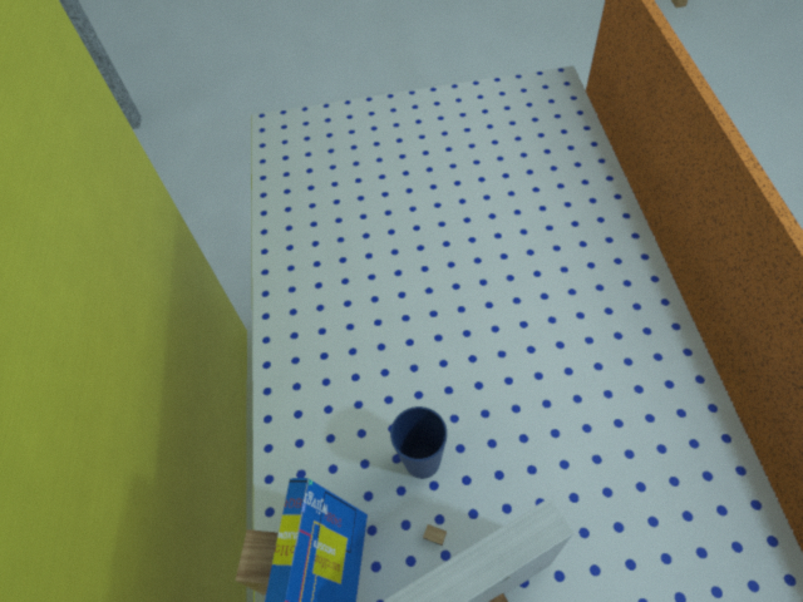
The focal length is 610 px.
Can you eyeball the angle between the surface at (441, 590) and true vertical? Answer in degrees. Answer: 90
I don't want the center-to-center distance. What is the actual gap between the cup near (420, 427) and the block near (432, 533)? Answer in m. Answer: 0.063
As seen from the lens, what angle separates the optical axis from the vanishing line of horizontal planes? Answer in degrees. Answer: 57
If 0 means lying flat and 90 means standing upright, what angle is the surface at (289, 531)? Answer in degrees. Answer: 19
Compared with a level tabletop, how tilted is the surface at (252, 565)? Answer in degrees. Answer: 0
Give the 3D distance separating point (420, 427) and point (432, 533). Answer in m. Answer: 0.142
